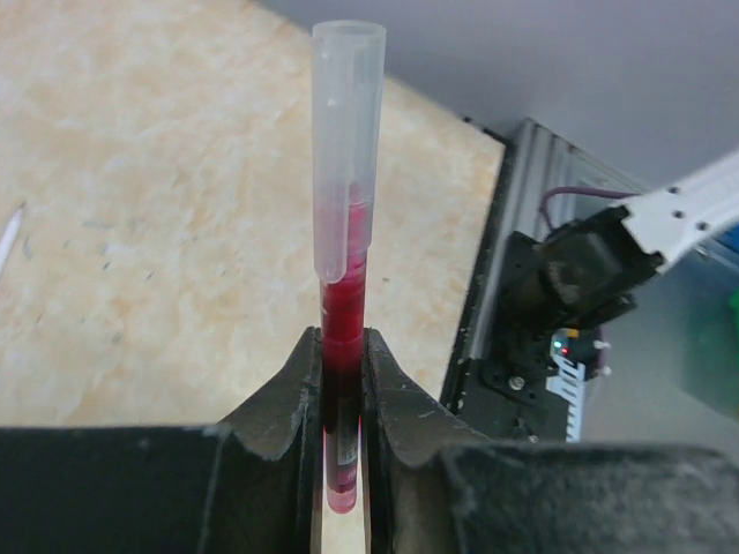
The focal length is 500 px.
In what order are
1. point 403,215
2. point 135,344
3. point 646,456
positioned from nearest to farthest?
1. point 646,456
2. point 135,344
3. point 403,215

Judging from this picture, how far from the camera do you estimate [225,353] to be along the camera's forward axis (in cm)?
39.8

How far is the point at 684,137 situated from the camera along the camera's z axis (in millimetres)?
659

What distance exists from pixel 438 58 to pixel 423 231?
0.28 meters

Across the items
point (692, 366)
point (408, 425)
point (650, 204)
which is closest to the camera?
point (408, 425)

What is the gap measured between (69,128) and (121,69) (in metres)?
0.09

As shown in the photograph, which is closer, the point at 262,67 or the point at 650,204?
the point at 650,204

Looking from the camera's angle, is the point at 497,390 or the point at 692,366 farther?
the point at 692,366

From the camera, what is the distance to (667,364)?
1.922ft

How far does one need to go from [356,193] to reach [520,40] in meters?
0.63

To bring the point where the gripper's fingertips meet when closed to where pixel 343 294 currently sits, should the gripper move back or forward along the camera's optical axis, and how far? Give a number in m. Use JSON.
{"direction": "back", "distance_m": 0.043}

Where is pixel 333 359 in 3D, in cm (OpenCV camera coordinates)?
(-0.9, 1.9, 11.6)

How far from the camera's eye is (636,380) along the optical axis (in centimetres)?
55.5

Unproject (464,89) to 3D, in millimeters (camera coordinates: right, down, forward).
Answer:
(131, -261, 699)

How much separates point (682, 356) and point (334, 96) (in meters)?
0.65

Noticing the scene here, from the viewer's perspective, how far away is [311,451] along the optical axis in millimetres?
90

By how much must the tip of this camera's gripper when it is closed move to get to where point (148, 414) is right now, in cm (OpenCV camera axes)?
(-15.4, 8.1, 20.5)

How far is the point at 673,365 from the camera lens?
0.59m

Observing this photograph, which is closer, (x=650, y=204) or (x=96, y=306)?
(x=96, y=306)

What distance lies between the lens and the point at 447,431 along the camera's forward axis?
0.268ft

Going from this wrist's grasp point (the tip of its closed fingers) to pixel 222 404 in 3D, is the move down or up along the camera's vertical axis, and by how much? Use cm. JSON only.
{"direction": "down", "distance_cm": 7.9}

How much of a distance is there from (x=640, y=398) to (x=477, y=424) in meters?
0.21

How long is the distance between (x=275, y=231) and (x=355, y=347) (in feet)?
1.21

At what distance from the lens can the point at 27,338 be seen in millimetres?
345

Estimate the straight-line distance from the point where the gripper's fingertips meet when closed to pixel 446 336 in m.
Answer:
0.35

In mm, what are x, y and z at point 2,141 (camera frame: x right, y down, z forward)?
(-311, -115, 403)

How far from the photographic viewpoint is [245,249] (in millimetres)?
448
